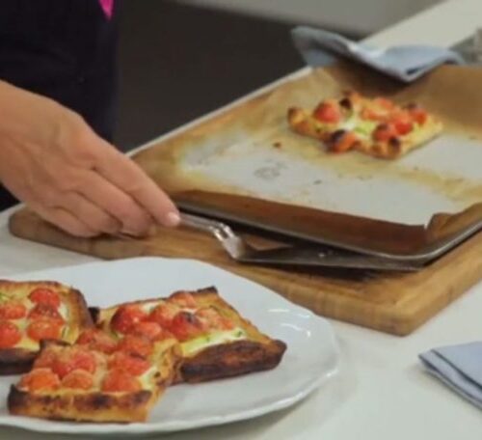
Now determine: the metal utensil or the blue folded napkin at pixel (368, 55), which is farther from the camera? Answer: the blue folded napkin
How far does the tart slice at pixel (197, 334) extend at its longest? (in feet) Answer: ~0.4 feet
